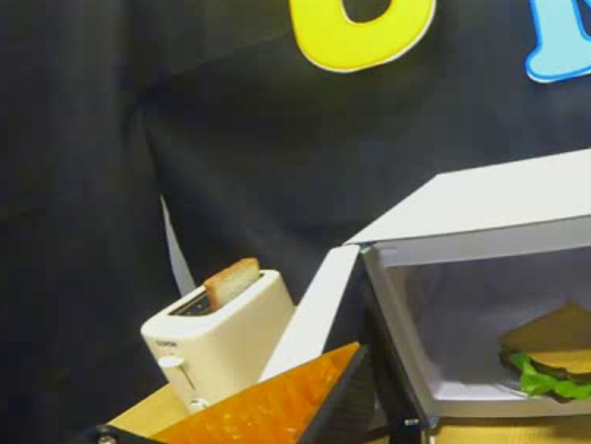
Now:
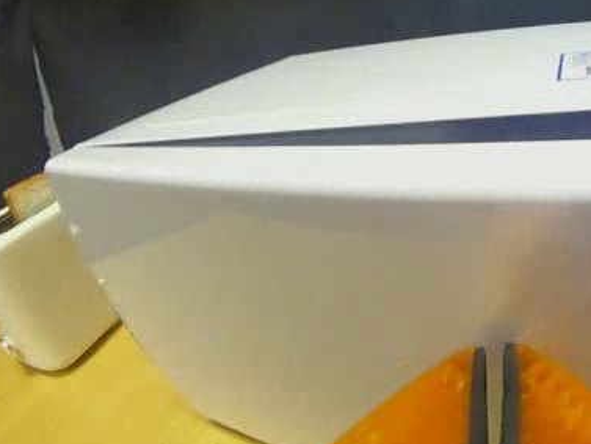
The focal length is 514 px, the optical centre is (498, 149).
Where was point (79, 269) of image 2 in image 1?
[263, 338]
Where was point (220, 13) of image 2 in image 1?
[356, 133]
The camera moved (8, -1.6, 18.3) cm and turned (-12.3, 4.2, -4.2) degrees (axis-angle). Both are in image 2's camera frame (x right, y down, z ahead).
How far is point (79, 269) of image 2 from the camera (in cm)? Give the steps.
In image 1: (263, 338)
Lens distortion: too large to triangulate
Depth ≈ 37.2 cm
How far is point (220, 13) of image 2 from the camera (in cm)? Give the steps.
In image 1: (356, 133)
Lens distortion: too large to triangulate
Depth ≈ 56.5 cm
